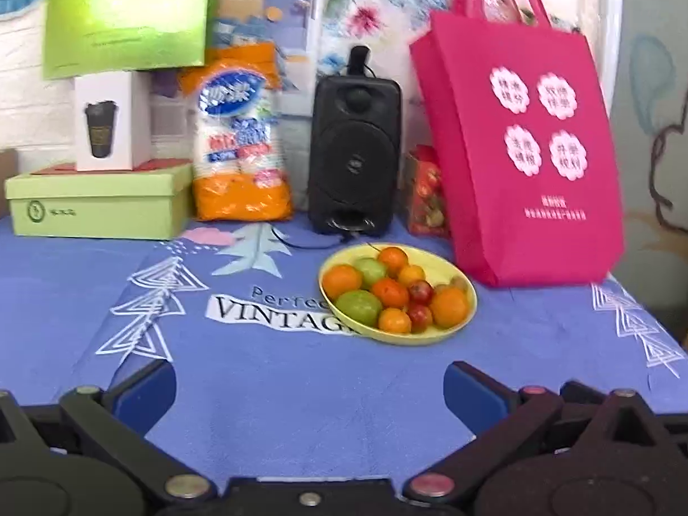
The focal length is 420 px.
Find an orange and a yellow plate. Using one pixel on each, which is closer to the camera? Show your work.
Orange: at (340, 278), depth ~ 44.9 cm
Yellow plate: at (440, 270), depth ~ 51.8 cm
Compare the depths: 44.9 < 51.8
Closer: orange
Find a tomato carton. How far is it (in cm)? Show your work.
Pixel: (421, 202)
Opposite edges: (413, 149), (426, 235)
Size in the image = sqrt((426 - 413)**2 + (235 - 149)**2) = 87 px
Physical size ~ 13.3 cm
Distance from the camera = focal length * physical size / size in the image = 420 * 13.3 / 87 = 64.2 cm
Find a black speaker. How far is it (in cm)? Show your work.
Pixel: (356, 126)
Opposite edges: (310, 152), (399, 157)
Size in the image = sqrt((399 - 310)**2 + (157 - 152)**2) = 89 px
Physical size ~ 12.3 cm
Distance from the camera = focal length * physical size / size in the image = 420 * 12.3 / 89 = 58.0 cm
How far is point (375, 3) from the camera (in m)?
0.569
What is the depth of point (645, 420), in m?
0.064
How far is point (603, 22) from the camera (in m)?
0.541
